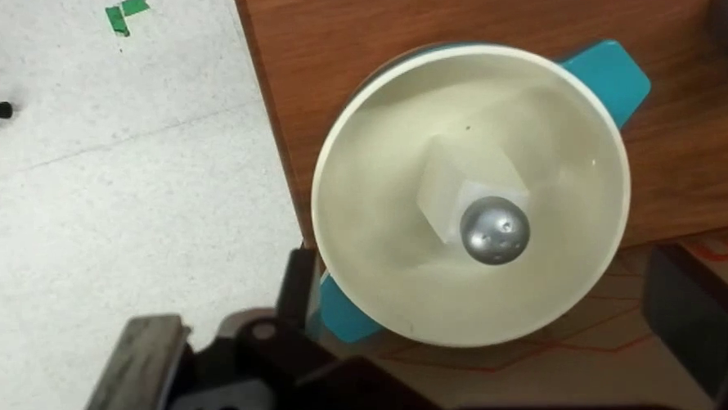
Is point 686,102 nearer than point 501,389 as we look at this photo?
No

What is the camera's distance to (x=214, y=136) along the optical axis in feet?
3.511

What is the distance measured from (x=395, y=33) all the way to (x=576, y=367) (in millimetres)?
162

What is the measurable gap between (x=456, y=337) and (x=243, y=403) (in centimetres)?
15.1

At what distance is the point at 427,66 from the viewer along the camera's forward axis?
9.19 inches

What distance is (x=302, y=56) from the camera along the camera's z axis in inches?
10.90

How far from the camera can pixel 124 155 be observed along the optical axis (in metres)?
1.086

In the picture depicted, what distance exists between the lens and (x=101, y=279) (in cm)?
117.0

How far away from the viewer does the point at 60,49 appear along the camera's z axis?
1029mm

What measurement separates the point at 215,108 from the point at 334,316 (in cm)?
82.9

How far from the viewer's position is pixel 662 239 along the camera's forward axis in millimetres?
302

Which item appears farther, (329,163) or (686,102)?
(686,102)

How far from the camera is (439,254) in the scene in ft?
0.874

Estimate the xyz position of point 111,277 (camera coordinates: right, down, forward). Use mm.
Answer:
(-485, 139, 1169)

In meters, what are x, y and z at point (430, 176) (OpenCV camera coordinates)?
(0.028, -0.012, 0.255)

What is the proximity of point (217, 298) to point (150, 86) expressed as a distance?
41.8cm

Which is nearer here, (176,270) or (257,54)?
(257,54)
